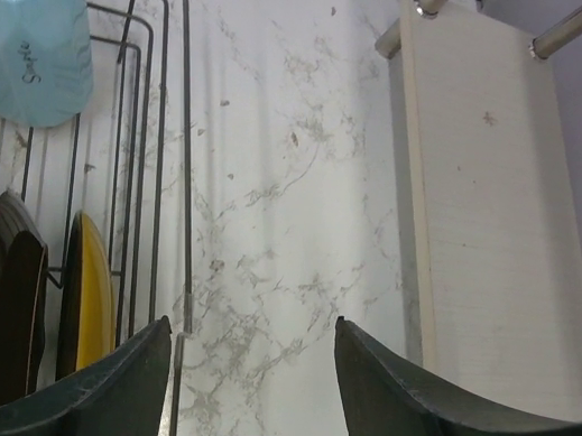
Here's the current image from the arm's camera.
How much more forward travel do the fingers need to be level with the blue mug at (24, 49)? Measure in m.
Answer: 0.169 metres
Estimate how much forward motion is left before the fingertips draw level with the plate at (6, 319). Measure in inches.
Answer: 0.7 inches
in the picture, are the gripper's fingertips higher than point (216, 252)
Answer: no
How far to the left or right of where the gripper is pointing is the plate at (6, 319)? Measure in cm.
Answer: 10.0 centimetres left
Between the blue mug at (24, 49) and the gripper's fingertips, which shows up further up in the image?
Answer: the blue mug at (24, 49)
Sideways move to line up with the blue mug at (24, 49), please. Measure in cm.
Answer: 12.6 centimetres left
